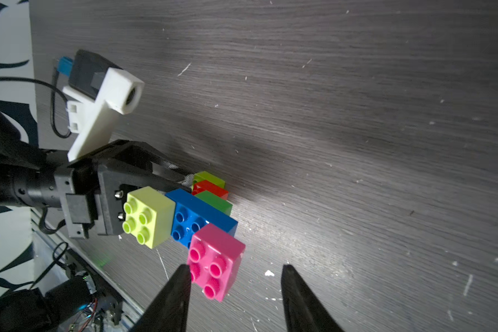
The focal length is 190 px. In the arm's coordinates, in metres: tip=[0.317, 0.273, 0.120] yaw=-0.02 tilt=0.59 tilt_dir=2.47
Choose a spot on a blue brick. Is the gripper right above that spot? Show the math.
Blue brick: pixel (195, 213)
Going straight down, the gripper lands at: (290, 210)
Offset right in the picture: about -0.054 m
Offset up in the picture: about 0.012 m
Picture right, in the arm's axes = (cos(yaw), sin(yaw)) = (cos(-0.02), sin(-0.02)) = (1.000, -0.020)
Picture up, in the arm's axes = (-sin(yaw), cos(yaw)) = (0.020, 1.000)
Move = offset right * picture right + offset up * picture up = -0.054 * (1.000, -0.020) + 0.012 * (0.020, 1.000) = (-0.054, 0.013) m
Goal = tip + move = (0.317, 0.273) + (-0.054, 0.013) = (0.263, 0.286) m
Length of the move = sqrt((-0.054)^2 + 0.013^2) = 0.056 m
Lined up (within 0.02 m)? 0.056 >= 0.02, so no
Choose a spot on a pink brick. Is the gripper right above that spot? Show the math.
Pink brick: pixel (215, 250)
Going straight down, the gripper lands at: (290, 210)
Offset right in the picture: about -0.024 m
Offset up in the picture: about 0.000 m
Picture right, in the arm's axes = (cos(yaw), sin(yaw)) = (cos(-0.02), sin(-0.02)) = (1.000, -0.020)
Picture up, in the arm's axes = (-sin(yaw), cos(yaw)) = (0.020, 1.000)
Move = offset right * picture right + offset up * picture up = -0.024 * (1.000, -0.020) + 0.000 * (0.020, 1.000) = (-0.024, 0.000) m
Goal = tip + move = (0.317, 0.273) + (-0.024, 0.000) = (0.293, 0.273) m
Length of the move = sqrt((-0.024)^2 + 0.000^2) = 0.024 m
Lined up (within 0.02 m)? 0.024 >= 0.02, so no
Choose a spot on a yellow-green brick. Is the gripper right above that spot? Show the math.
Yellow-green brick: pixel (149, 209)
Going straight down, the gripper lands at: (290, 210)
Offset right in the picture: about -0.078 m
Offset up in the picture: about 0.016 m
Picture right, in the arm's axes = (cos(yaw), sin(yaw)) = (cos(-0.02), sin(-0.02)) = (1.000, -0.020)
Picture up, in the arm's axes = (-sin(yaw), cos(yaw)) = (0.020, 1.000)
Move = offset right * picture right + offset up * picture up = -0.078 * (1.000, -0.020) + 0.016 * (0.020, 1.000) = (-0.078, 0.018) m
Goal = tip + move = (0.317, 0.273) + (-0.078, 0.018) = (0.239, 0.291) m
Length of the move = sqrt((-0.078)^2 + 0.018^2) = 0.080 m
Lined up (within 0.02 m)? 0.080 >= 0.02, so no
